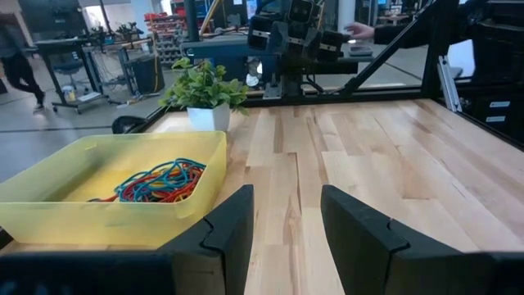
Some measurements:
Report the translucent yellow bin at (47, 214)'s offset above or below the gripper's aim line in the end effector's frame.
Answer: Go 9.3 cm down.
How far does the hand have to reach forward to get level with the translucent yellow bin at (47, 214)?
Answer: Close to 12.5 cm.
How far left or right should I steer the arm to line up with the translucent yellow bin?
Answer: 22.5 cm to the left, roughly.
